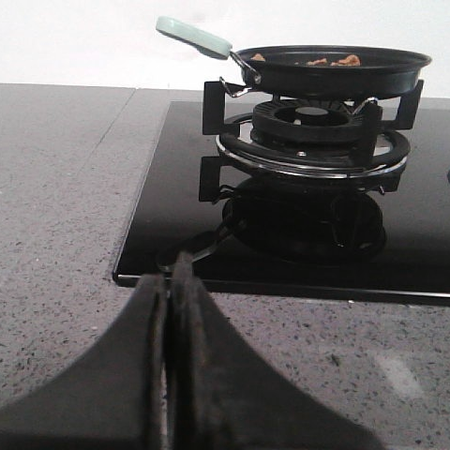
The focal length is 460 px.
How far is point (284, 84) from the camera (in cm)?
36.1
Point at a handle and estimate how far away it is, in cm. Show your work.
Position in the image: (213, 46)
Edge pixels: (156, 22), (229, 53)
Size in the image = sqrt((229 - 156)**2 + (53 - 22)**2) = 79 px
Physical size ~ 6.2 cm
Distance = focal length * physical size / size in the image = 460 * 6.2 / 79 = 36.1 cm
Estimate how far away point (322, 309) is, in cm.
23.3
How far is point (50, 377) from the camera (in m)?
0.19
